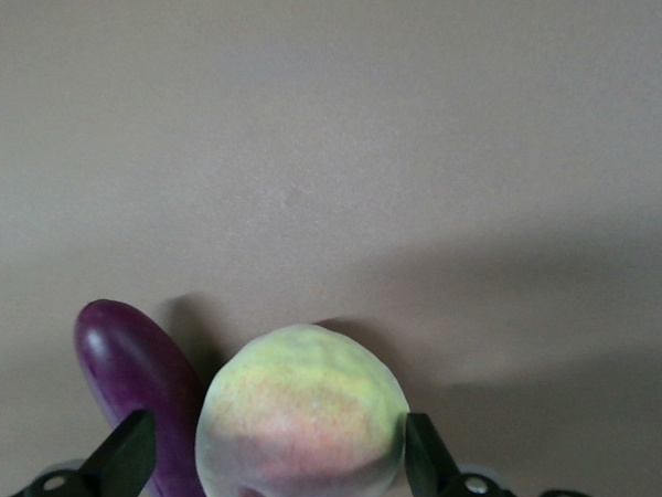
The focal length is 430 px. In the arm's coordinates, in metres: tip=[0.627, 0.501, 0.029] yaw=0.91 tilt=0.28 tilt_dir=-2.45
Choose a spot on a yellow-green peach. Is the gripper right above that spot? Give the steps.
Yellow-green peach: pixel (303, 424)
Spot straight below the gripper: (283, 422)
Gap right in the picture ≈ 0.017 m
Gap up in the picture ≈ 0.014 m
Picture right, in the arm's axes = (cos(yaw), sin(yaw)) = (cos(0.91), sin(0.91)) = (0.614, 0.790)
Picture up, in the arm's axes = (-sin(yaw), cos(yaw)) = (-0.790, 0.614)
Move = gap right × picture right + gap up × picture up = 0.017 × (0.614, 0.790) + 0.014 × (-0.790, 0.614) = (-0.001, 0.022) m
Goal = tip + move = (0.627, 0.501) + (-0.001, 0.022) = (0.626, 0.523) m
Distance to move = √((-0.001)² + 0.022²) = 0.022 m
Lined up (within 0.02 m)? 0.022 ≥ 0.02, so no
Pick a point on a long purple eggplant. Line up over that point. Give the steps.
Long purple eggplant: pixel (131, 365)
Spot straight below the gripper: (283, 422)
Gap right in the picture ≈ -0.055 m
Gap up in the picture ≈ 0.023 m
Picture right, in the arm's axes = (cos(yaw), sin(yaw)) = (cos(0.91), sin(0.91)) = (0.614, 0.790)
Picture up, in the arm's axes = (-sin(yaw), cos(yaw)) = (-0.790, 0.614)
Move = gap right × picture right + gap up × picture up = -0.055 × (0.614, 0.790) + 0.023 × (-0.790, 0.614) = (-0.052, -0.029) m
Goal = tip + move = (0.627, 0.501) + (-0.052, -0.029) = (0.575, 0.472) m
Distance to move = √((-0.052)² + (-0.029)²) = 0.060 m
Lined up before moving (within 0.02 m)? 0.060 ≥ 0.02, so no
